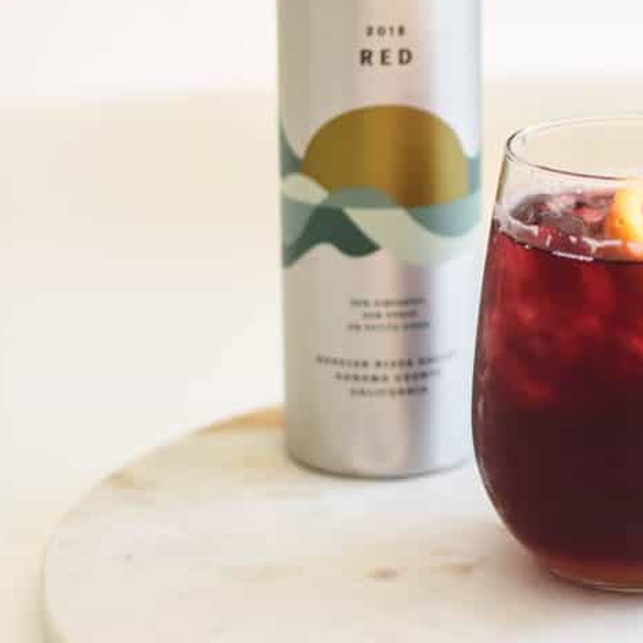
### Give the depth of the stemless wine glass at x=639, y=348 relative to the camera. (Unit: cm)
82.4cm

